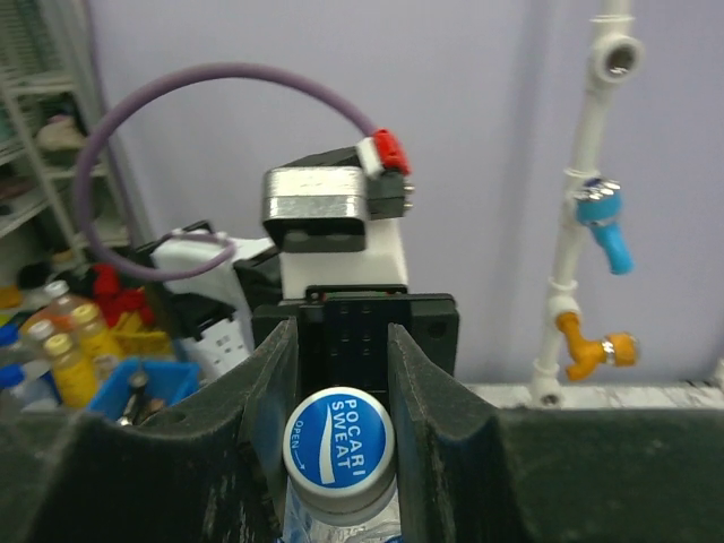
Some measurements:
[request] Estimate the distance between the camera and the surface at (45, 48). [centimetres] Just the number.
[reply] 207.1
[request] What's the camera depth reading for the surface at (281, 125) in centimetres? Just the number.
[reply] 65.2
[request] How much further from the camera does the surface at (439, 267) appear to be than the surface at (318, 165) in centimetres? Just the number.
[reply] 58.4
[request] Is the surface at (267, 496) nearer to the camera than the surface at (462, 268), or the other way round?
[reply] surface at (267, 496)
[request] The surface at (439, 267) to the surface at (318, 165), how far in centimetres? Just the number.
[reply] 60.3
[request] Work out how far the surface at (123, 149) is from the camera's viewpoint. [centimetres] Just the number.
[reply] 68.3
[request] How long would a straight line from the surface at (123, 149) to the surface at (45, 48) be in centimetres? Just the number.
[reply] 199.7
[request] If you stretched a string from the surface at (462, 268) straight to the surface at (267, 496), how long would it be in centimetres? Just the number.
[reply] 69.1
